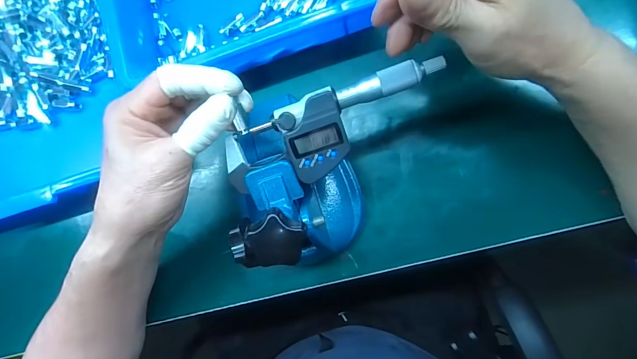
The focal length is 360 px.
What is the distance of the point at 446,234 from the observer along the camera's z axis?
0.312 meters

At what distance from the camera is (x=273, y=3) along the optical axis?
338 mm

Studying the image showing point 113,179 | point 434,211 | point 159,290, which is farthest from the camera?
point 159,290

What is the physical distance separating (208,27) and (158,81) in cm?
14.7

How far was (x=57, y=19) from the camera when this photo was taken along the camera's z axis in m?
0.361

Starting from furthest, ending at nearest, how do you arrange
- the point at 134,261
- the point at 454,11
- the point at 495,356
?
the point at 495,356 → the point at 134,261 → the point at 454,11

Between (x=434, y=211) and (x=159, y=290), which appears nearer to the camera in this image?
(x=434, y=211)

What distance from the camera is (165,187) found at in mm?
234

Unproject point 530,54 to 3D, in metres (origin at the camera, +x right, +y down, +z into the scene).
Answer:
(0.125, -0.073, 0.211)

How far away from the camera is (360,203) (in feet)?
1.018

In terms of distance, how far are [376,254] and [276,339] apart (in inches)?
12.79

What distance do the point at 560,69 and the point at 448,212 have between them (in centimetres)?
14.0

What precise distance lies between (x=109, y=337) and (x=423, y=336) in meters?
0.388

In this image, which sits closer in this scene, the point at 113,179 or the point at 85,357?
the point at 113,179

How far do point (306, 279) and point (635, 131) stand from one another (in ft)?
0.870

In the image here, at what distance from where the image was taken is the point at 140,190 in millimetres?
229

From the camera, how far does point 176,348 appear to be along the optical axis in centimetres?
57.4

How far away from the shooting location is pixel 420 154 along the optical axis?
1.042ft

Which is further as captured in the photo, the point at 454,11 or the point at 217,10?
the point at 217,10

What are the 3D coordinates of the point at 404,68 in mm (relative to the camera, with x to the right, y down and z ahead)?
(56, -72, 232)

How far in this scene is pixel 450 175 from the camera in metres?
0.314

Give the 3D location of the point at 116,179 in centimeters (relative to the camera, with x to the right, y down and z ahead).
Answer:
(-13.2, 0.0, 23.2)

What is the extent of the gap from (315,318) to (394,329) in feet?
0.396
